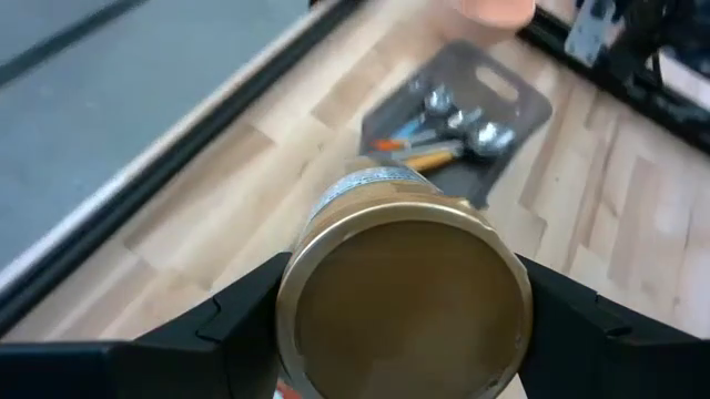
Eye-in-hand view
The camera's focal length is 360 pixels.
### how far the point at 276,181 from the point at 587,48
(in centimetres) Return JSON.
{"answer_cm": 52.5}

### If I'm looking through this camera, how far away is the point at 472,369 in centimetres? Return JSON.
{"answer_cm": 8.3}

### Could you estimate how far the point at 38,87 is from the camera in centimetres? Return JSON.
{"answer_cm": 124.3}

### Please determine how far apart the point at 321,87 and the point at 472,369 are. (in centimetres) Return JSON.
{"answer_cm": 40.4}

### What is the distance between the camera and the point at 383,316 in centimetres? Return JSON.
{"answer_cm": 8.0}

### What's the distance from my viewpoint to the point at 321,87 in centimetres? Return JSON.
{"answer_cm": 43.8}

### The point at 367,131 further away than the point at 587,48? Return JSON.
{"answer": false}

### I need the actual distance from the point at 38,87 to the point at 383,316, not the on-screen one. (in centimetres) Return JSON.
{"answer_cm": 167.4}

